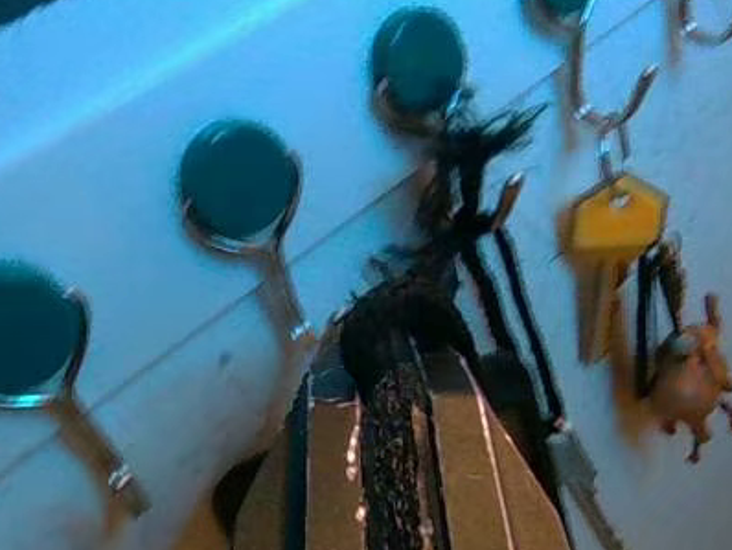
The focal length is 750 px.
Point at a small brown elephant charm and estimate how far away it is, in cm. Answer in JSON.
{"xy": [692, 381], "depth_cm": 19.3}
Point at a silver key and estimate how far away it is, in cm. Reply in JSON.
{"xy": [572, 464], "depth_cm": 17.1}
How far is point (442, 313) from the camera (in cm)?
9.7
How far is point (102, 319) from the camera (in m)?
0.121
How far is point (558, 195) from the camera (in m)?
0.170
